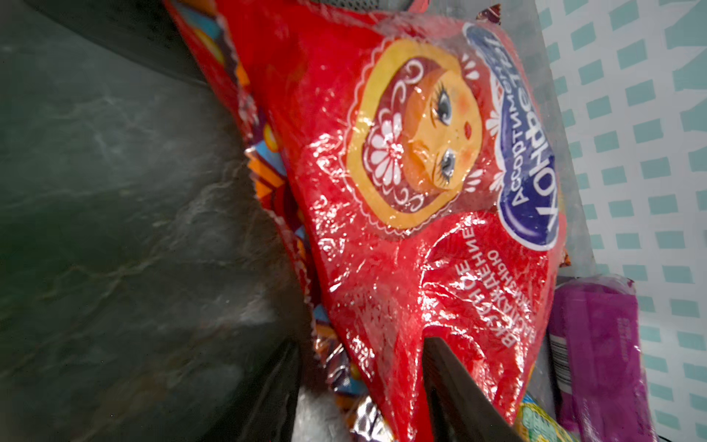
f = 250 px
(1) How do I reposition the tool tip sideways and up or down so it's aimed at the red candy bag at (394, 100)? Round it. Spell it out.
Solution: One centimetre right, then eight centimetres up.
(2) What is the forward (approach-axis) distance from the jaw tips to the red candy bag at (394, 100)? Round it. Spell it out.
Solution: Three centimetres.
